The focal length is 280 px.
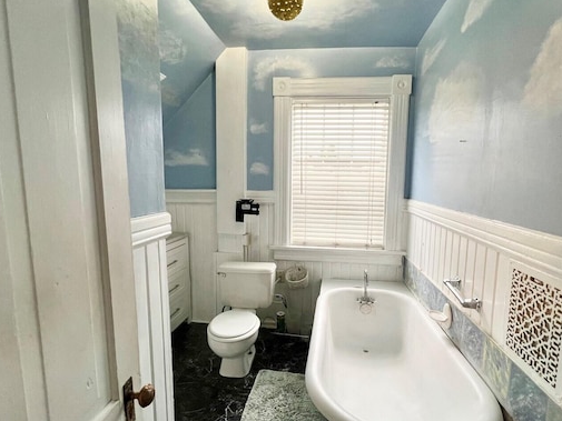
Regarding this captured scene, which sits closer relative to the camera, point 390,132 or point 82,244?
point 82,244

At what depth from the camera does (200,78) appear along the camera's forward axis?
2.32 metres

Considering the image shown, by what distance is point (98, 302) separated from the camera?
605 millimetres

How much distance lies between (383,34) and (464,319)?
1880 mm

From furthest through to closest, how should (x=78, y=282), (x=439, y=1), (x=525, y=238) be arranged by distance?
(x=439, y=1) > (x=525, y=238) > (x=78, y=282)

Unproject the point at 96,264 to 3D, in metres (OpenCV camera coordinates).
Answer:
(-0.38, 0.11, 0.60)

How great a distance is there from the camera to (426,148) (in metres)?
1.82

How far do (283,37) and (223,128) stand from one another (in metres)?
0.82

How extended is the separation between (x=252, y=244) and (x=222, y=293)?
18.8 inches

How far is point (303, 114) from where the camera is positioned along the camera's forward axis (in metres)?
2.31

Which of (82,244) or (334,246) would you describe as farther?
(334,246)

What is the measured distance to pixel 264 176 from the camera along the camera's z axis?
7.83 feet

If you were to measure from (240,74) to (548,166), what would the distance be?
2.09 metres

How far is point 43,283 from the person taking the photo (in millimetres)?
482

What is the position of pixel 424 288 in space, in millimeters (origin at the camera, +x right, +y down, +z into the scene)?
(966, 523, 1790)

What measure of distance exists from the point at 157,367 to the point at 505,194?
1519mm

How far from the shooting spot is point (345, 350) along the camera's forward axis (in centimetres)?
197

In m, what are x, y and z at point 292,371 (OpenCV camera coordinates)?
(0.09, 1.18, 2.01)

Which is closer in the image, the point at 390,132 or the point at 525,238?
the point at 525,238

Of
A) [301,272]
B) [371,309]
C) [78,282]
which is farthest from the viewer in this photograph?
[301,272]

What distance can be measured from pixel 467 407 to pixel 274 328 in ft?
5.50

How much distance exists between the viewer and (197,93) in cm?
242

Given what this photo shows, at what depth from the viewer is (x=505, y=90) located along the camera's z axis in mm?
1006
